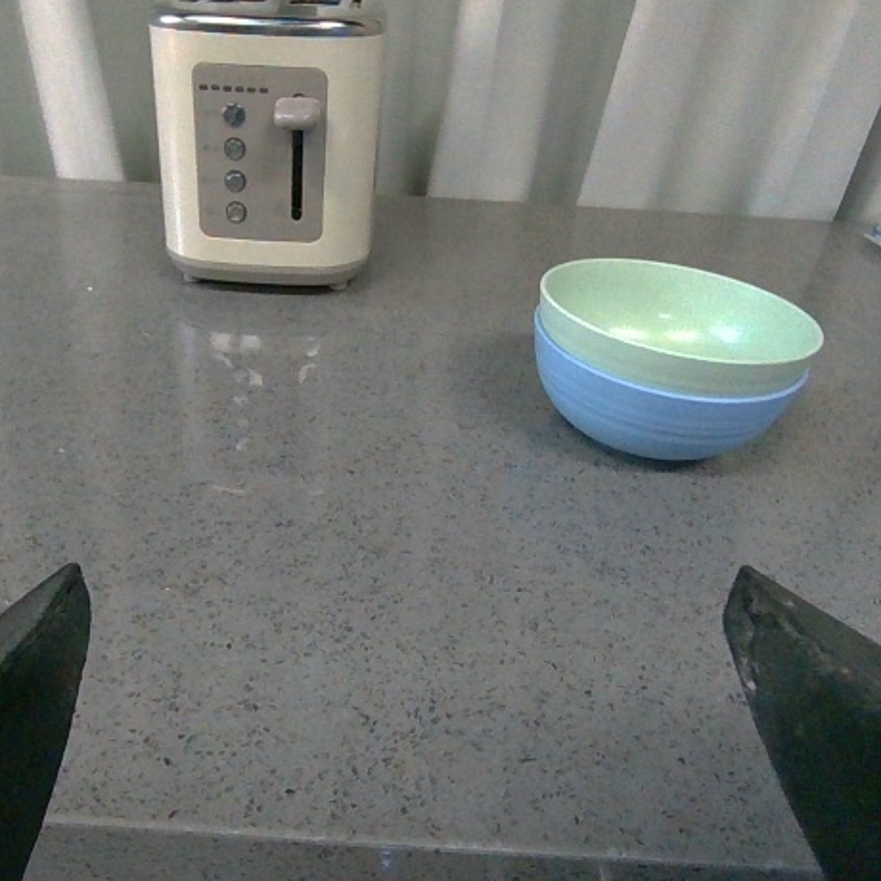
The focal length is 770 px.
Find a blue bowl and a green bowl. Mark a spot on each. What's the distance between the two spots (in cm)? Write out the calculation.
Blue bowl: pixel (638, 420), depth ≈ 35.1 cm
Green bowl: pixel (655, 324), depth ≈ 44.3 cm
Gap across the image ≈ 7.5 cm
Depth gap = 44.3 - 35.1 = 9.2 cm
Straight-line distance = √(gap across the image² + depth gap²) = √(7.5² + 9.2²) = 11.9 cm
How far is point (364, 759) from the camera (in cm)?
24.0
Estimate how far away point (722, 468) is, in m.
0.39
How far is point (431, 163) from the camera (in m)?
0.78
